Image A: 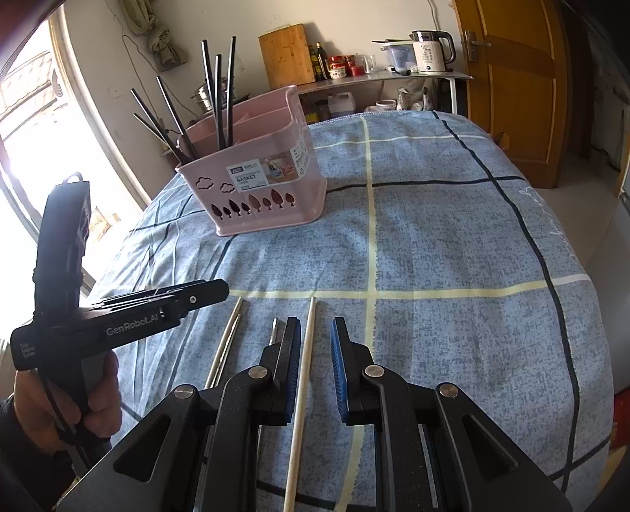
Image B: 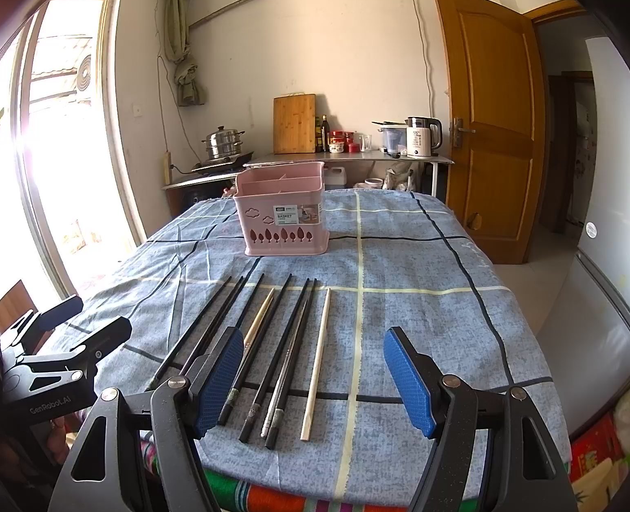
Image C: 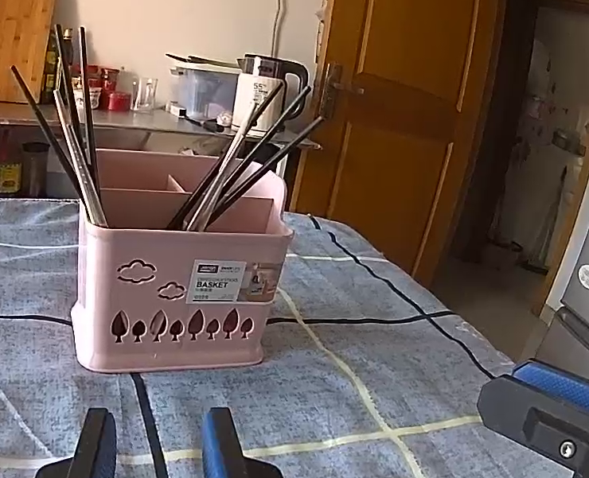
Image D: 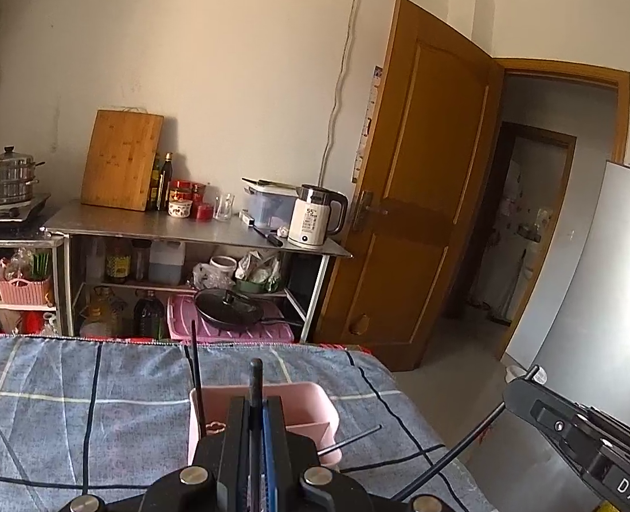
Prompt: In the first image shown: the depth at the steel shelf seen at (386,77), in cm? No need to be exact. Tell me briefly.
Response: Its depth is about 85 centimeters.

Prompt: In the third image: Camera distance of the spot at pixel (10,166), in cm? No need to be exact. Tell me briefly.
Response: 141 centimeters, roughly.

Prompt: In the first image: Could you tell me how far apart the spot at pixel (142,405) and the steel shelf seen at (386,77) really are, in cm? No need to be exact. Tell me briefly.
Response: My estimate is 133 centimeters.

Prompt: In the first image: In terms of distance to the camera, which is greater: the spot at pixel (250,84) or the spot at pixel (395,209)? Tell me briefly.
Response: It would be the spot at pixel (250,84).

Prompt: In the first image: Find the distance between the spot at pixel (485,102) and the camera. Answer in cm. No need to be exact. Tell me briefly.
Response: Somewhere near 83 centimeters.

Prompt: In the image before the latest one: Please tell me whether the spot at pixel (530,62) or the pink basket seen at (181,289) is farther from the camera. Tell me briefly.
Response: The more distant is the spot at pixel (530,62).

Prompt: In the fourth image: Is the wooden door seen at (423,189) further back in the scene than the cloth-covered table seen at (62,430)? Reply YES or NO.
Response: YES

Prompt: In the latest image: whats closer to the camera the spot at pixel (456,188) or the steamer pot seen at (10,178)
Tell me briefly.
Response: The steamer pot seen at (10,178) is closest.

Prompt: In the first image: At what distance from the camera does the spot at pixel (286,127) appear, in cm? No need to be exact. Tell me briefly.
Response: I'd say 20 centimeters.

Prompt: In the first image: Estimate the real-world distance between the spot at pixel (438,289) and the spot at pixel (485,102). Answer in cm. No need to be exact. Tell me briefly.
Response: Around 139 centimeters.

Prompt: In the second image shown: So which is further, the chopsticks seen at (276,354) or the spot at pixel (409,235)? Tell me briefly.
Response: My answer is the spot at pixel (409,235).

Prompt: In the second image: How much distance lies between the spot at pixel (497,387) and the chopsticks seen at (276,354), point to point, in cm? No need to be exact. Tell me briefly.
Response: I'd say 23 centimeters.

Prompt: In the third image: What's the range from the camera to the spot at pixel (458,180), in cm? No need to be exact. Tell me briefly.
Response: The camera is 201 centimeters from the spot at pixel (458,180).

